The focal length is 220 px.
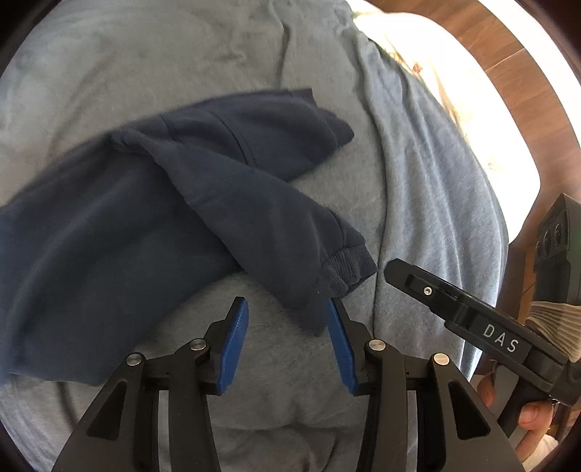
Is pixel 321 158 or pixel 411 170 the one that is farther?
pixel 411 170

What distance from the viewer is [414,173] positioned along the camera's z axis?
0.835 feet

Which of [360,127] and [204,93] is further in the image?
[360,127]

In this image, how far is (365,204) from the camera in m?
0.224

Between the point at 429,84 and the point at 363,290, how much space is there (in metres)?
0.439

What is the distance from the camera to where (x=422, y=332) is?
0.663ft

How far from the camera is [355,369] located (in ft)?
0.225

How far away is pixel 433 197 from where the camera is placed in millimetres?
260

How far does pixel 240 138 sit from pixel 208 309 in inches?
5.36

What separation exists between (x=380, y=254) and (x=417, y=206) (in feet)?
0.297

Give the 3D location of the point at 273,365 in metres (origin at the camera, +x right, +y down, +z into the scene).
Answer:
(-0.011, 0.098, 0.163)

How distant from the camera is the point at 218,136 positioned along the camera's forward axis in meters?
0.163

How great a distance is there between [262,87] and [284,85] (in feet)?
0.094

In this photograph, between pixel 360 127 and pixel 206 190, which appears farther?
pixel 360 127

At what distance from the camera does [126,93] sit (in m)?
0.151

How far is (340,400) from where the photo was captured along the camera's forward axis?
0.169 metres

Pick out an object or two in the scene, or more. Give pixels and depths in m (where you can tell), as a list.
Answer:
- ribbed cuff [345,269]: 0.173 m
- pale patterned sheet [454,73]
- wooden floor [508,55]
- grey-blue blanket [182,55]

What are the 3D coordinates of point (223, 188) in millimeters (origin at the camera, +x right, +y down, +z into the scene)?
(-46, -42, 153)
